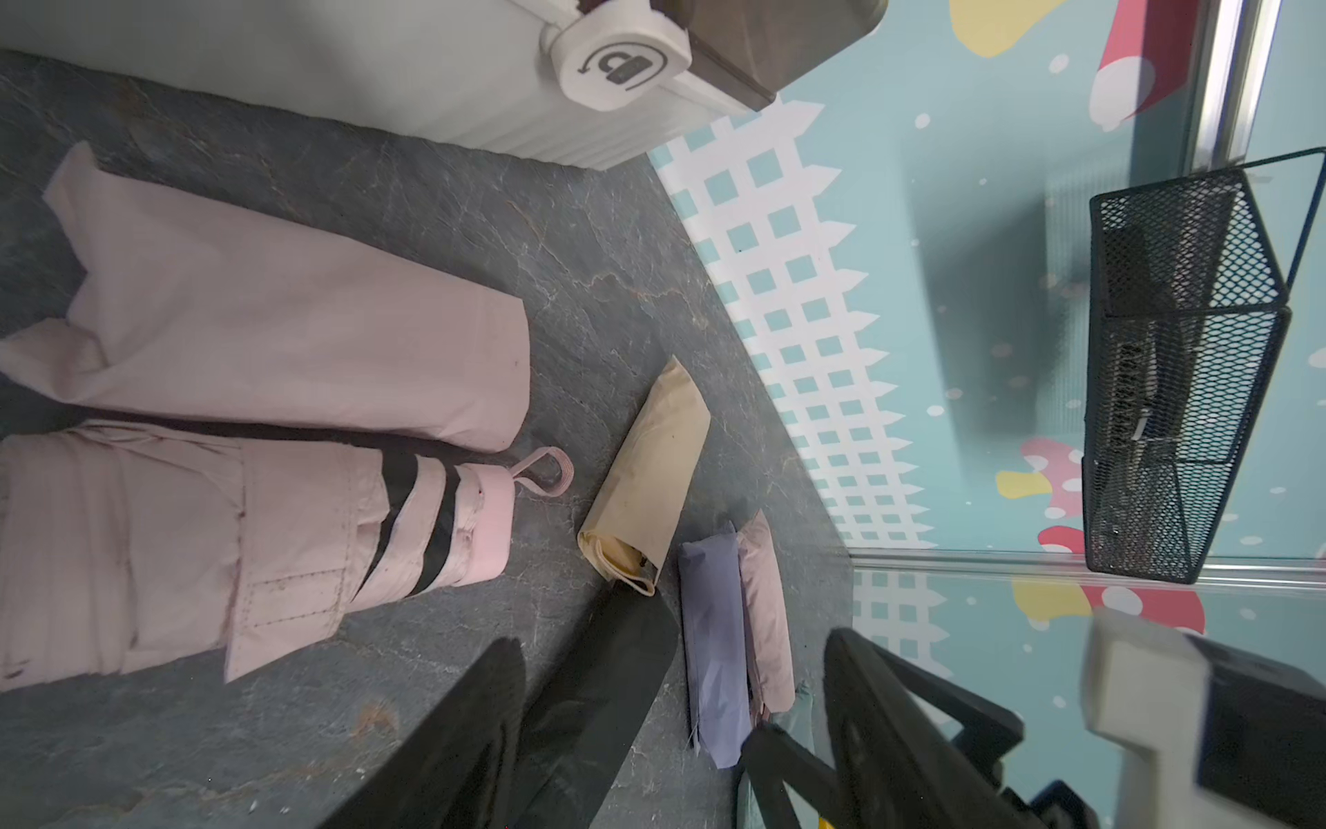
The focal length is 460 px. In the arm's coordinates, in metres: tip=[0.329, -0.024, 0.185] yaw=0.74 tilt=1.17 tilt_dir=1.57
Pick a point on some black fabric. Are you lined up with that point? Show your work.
Black fabric: at (587, 712)
Where the gripper would land, going straight down: (350, 615)
Error right in the image ≈ 0.133 m
Error up in the image ≈ -0.062 m
Image right, in the arm's axes = (cos(yaw), sin(yaw)) = (cos(0.74), sin(0.74)) = (0.738, 0.674)
Image up, in the arm's axes = (-sin(yaw), cos(yaw)) = (-0.674, 0.738)
Move = error right × image right + error up × image up = 0.133 × (0.738, 0.674) + (-0.062) × (-0.674, 0.738) = (0.140, 0.044) m
Goal = tip + move = (0.329, -0.024) + (0.140, 0.044) = (0.469, 0.020) m
Distance to move = √(0.140² + 0.044²) = 0.147 m
Lined up (within 0.02 m)? 0.147 ≥ 0.02, so no
